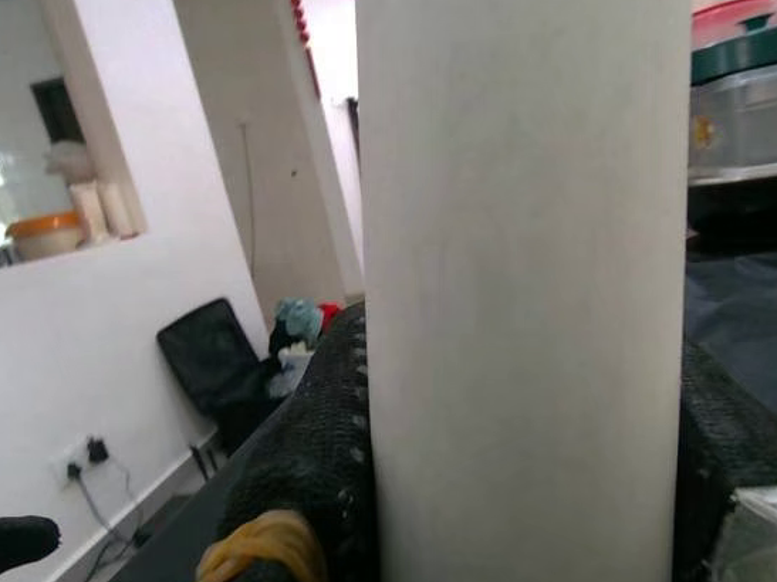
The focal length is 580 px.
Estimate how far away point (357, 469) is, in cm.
5.9
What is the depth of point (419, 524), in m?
0.058
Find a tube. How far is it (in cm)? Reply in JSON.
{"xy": [523, 310], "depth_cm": 5.3}
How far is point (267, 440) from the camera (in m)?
0.062
